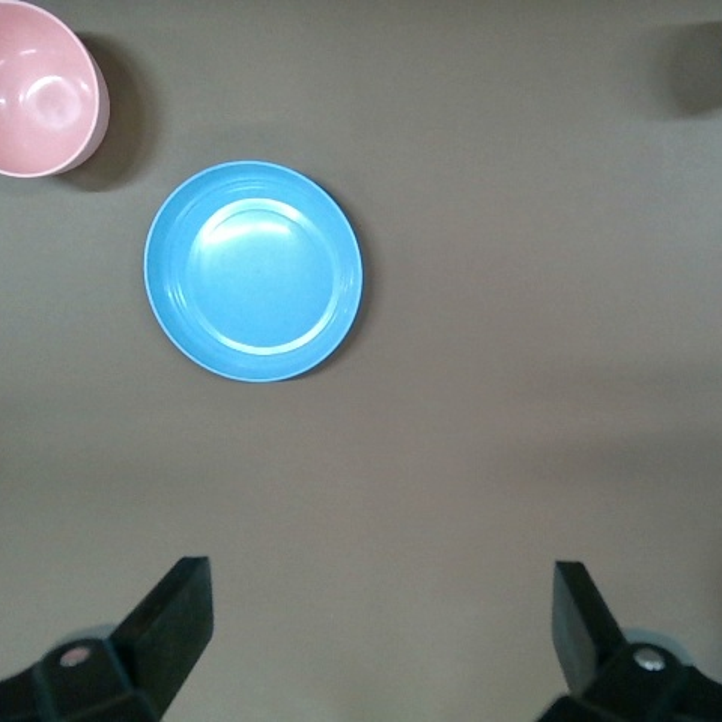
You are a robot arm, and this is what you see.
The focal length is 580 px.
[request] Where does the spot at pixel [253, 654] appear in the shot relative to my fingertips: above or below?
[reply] below
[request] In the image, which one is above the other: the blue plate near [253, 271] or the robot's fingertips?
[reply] the blue plate near [253, 271]
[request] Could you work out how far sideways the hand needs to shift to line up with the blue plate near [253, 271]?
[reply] 5.8 in left
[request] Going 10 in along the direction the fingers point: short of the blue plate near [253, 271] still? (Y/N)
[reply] Y
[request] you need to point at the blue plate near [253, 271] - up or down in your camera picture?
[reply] up
